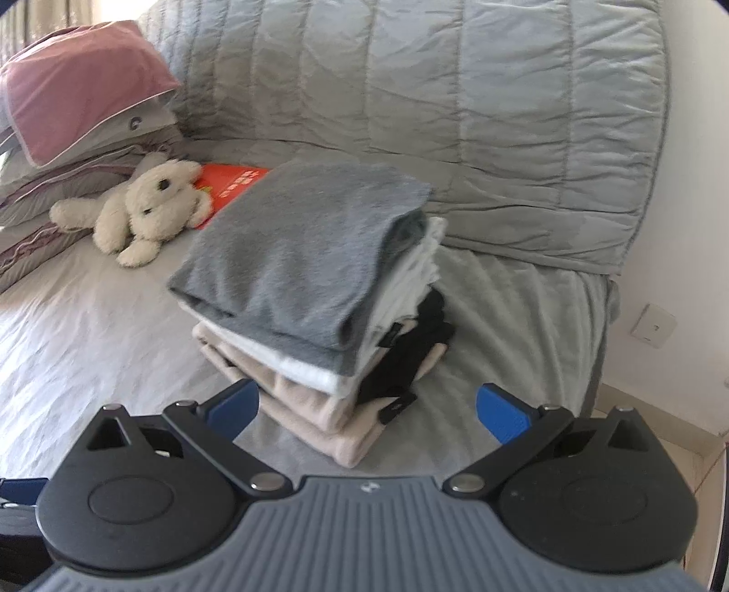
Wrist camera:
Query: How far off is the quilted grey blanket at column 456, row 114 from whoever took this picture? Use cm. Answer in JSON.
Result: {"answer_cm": 37.5}
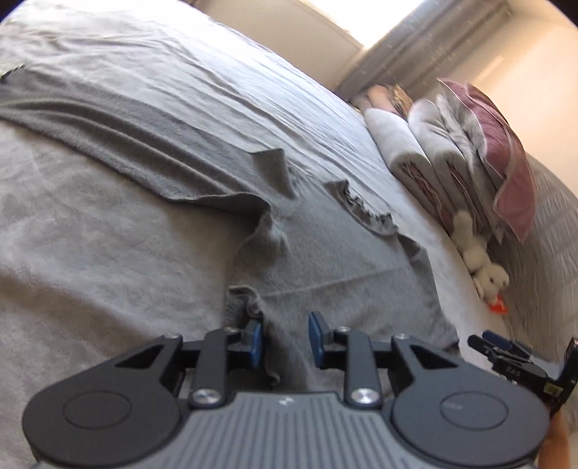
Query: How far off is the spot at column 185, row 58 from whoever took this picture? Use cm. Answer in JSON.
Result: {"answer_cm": 38.6}
